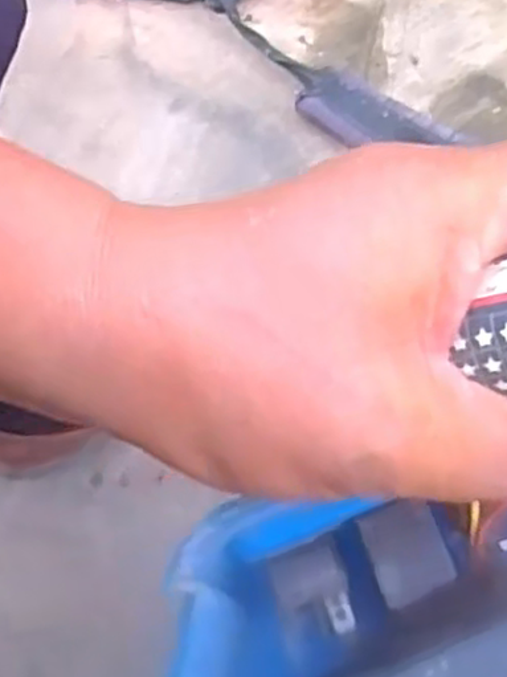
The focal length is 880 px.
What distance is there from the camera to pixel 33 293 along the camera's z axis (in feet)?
0.60

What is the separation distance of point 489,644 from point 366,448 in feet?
0.24

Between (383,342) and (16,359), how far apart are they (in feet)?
0.25

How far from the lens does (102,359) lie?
0.602 feet

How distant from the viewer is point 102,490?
684 millimetres

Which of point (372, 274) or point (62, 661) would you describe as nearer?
point (372, 274)

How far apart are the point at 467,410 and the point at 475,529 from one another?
74 mm

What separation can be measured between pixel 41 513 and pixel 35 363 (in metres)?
0.52

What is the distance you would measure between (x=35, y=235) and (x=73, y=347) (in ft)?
0.08

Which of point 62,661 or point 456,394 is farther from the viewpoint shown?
point 62,661

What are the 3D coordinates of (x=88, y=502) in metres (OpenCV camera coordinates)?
(-0.119, 0.117, 0.684)

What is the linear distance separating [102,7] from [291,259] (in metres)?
0.70

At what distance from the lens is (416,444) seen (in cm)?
18.2

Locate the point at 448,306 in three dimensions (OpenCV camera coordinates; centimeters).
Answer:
(4.2, -0.7, 18.7)

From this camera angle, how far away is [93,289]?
0.18 meters

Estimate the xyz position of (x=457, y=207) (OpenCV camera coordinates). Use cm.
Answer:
(4.4, -2.8, 18.5)

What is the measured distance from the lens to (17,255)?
185mm

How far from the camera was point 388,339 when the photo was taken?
0.18 meters

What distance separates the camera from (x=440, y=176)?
0.609ft

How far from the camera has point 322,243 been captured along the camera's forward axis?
0.18 m
